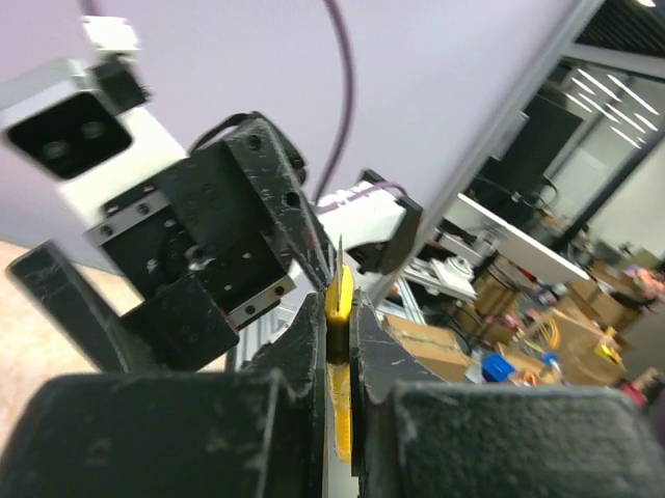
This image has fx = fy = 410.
What's the depth to the point at (373, 293), in cm? Number only.
Answer:
96.9
What's the z-distance of the point at (559, 103) from the camera, in cm? Number only.
Answer:
96.3
how far is it the point at (258, 159) to the point at (588, 82)
(Unit: cm) Number only.
Answer:
612.7
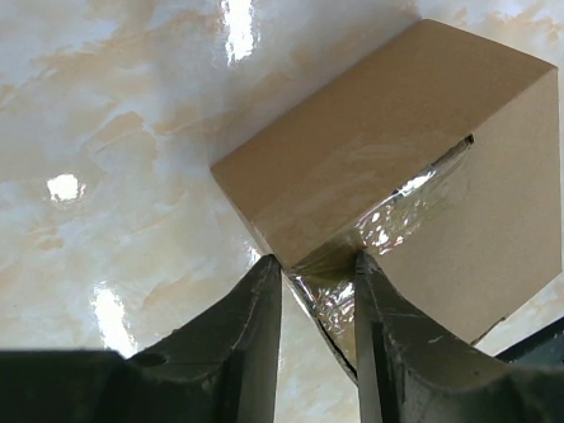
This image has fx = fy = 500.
What's the depth to the point at (184, 139), in cm? Number only.
Answer:
16.7
What's the z-distance of the point at (47, 0) from the camera, in cm? Number only.
Answer:
12.9
how far is it the point at (184, 139) to the point at (451, 177)
(Unit: cm) Number only.
Answer:
8.6
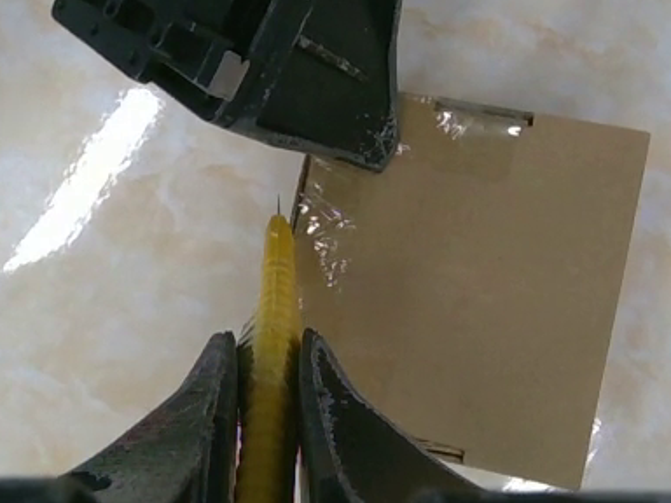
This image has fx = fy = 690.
What's the depth to the point at (423, 51), in cm? Number only.
Answer:
27.9
What's the z-distance of the point at (574, 327) from the camera, in cm? Number only.
Answer:
21.0
how far is it the point at (95, 79) to the point at (584, 117)
(Unit: cm) Number only.
Answer:
20.2
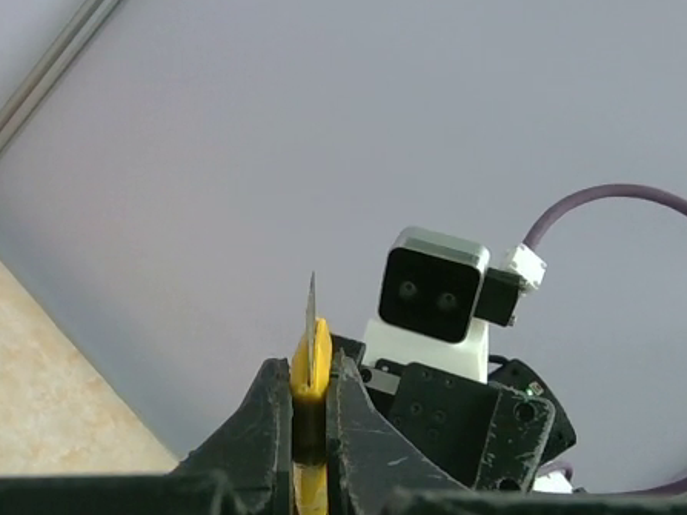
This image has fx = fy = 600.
What's the depth to the point at (102, 300), in cm? Number only.
Answer:
92.0
What's the z-distance of the point at (272, 272) from the camera, in cm? Number only.
Answer:
87.2
how far is it the point at (272, 272) to the point at (140, 345)
(Unit: cm) Number only.
Answer:
24.8
